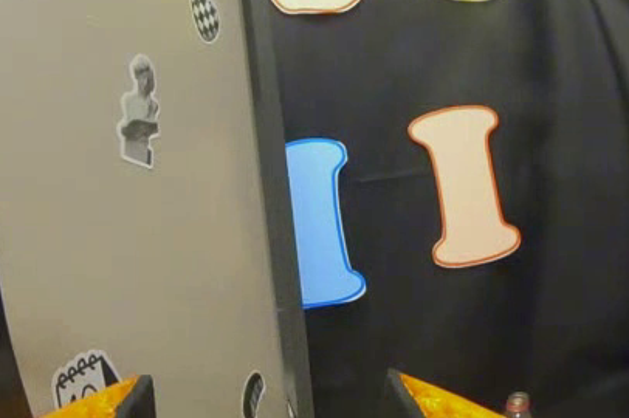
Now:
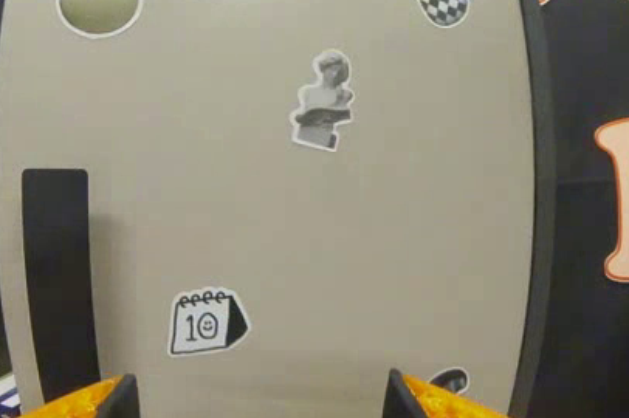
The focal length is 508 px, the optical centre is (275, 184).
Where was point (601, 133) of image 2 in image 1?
[414, 127]
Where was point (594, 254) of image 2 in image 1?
[419, 243]
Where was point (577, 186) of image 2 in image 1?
[393, 180]
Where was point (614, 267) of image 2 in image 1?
[442, 254]
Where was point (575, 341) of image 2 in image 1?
[415, 328]
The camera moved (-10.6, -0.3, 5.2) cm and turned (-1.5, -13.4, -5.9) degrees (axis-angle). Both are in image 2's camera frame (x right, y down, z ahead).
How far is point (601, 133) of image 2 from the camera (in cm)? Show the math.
In image 1: (414, 127)
Lens distortion: too large to triangulate
Depth by eye ≈ 75.2 cm
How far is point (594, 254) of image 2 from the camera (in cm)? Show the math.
In image 1: (419, 243)
Lens distortion: too large to triangulate
Depth by eye ≈ 73.7 cm
